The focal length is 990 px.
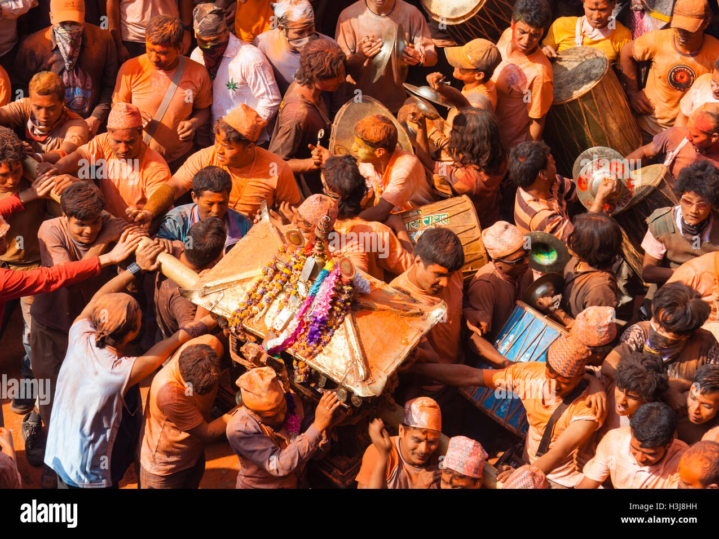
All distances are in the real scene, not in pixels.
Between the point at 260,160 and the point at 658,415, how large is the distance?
4289mm

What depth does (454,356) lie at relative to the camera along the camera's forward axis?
26.5ft

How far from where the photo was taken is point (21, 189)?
8638 mm

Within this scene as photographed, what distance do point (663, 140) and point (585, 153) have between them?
2.73 ft

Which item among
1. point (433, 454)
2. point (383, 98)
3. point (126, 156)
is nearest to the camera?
point (433, 454)

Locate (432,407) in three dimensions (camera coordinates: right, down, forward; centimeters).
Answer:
(51, 95, 686)

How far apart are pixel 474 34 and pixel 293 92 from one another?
271cm

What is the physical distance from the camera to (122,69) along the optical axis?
9.83 meters

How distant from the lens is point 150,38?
9.54 meters

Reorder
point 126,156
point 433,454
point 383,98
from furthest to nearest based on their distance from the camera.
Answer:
1. point 383,98
2. point 126,156
3. point 433,454

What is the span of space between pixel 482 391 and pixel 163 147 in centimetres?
416

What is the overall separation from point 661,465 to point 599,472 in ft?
1.45

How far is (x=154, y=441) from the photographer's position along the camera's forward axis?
7.41 meters

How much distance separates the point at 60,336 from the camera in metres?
8.46

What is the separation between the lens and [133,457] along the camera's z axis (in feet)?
25.6

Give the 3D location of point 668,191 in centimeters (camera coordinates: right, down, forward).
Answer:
(291, -74, 933)

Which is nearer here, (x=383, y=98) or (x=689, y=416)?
(x=689, y=416)

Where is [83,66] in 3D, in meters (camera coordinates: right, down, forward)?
(-2.78, -2.04, 9.96)

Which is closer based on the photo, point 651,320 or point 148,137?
point 651,320

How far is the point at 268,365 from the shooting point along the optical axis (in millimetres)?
7234

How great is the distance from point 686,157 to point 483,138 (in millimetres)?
2048
